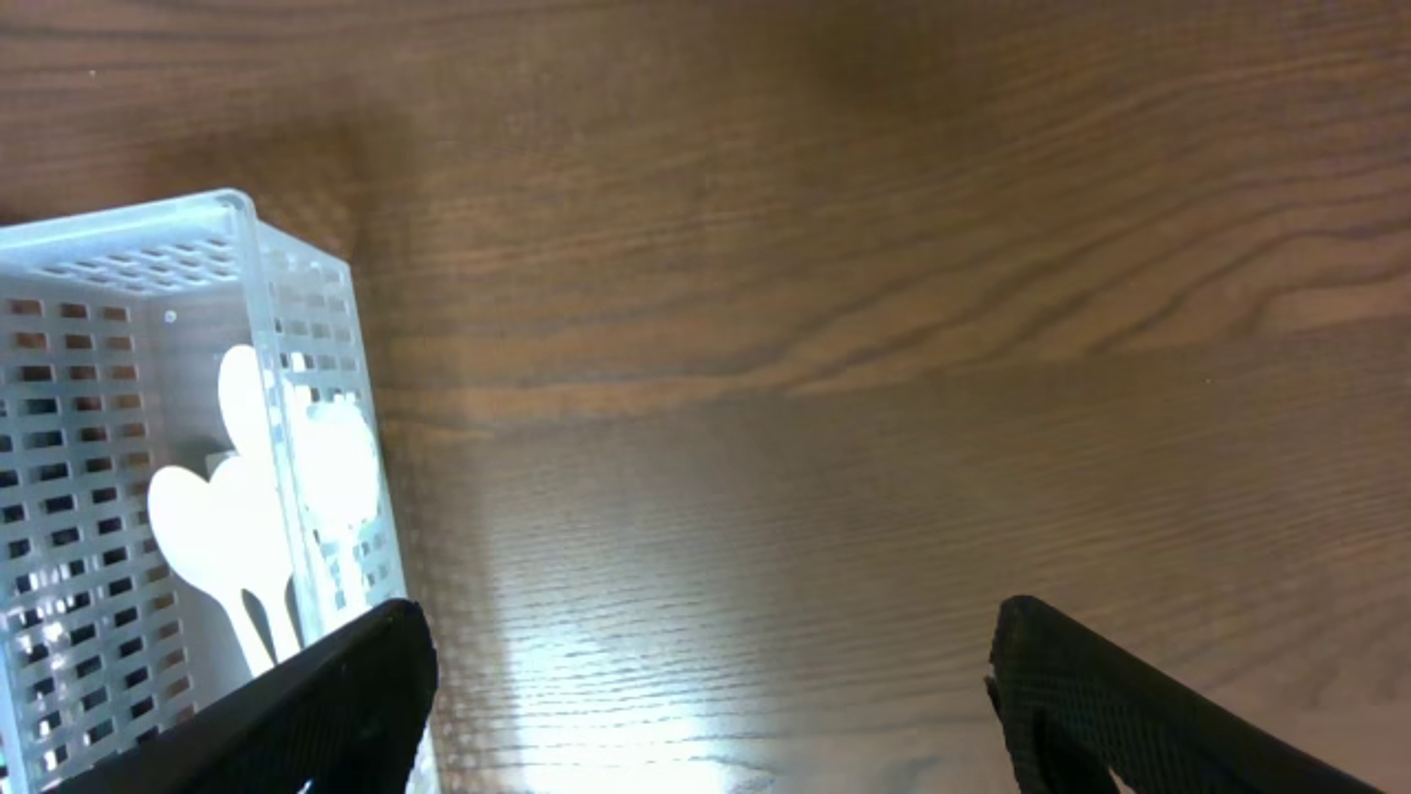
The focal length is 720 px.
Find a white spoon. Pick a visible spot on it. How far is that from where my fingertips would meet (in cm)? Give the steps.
Where the fingertips would meet: pixel (697, 656), depth ≈ 9.5 cm
White spoon: pixel (192, 532), depth ≈ 32.6 cm
Forward = object depth − fingertip depth = 32.6 − 9.5 = 23.1 cm
Right of the fingertips ≈ -23.2 cm
Down from the fingertips ≈ 2.9 cm
Total distance = √(forward² + right² + down²) = √(23.1² + (-23.2)² + 2.9²) = 32.9 cm
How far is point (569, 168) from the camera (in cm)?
33.6
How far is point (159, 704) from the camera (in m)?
0.318
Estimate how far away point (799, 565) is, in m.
0.339
